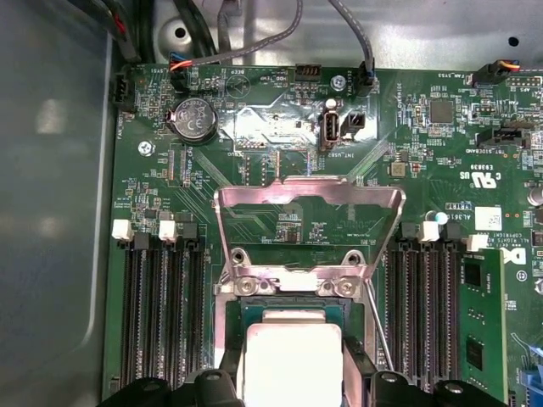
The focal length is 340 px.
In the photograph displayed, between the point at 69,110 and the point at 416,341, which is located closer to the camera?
the point at 69,110

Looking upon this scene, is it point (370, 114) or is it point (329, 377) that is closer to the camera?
point (329, 377)

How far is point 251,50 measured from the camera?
0.15 meters

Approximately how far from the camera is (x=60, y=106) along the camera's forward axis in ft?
0.42

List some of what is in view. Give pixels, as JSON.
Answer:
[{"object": "cpu cover", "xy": [310, 188]}]

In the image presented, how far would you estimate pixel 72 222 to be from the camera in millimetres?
137

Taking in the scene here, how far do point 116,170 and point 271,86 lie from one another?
88 millimetres

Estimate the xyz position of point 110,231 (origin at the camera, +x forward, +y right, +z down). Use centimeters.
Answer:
(16.0, -7.7, 1.1)

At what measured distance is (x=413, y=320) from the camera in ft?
0.51

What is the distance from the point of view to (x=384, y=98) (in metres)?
0.17

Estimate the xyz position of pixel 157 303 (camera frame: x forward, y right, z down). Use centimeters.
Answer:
(15.7, -5.4, 4.5)

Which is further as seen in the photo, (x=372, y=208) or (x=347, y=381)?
(x=372, y=208)

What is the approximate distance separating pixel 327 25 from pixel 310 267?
0.13 meters

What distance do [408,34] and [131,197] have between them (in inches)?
6.76

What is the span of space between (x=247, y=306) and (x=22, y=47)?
5.02 inches

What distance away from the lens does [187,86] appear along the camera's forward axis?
0.17 metres

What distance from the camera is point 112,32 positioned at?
14.8 cm

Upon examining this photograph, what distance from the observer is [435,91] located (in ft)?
0.55
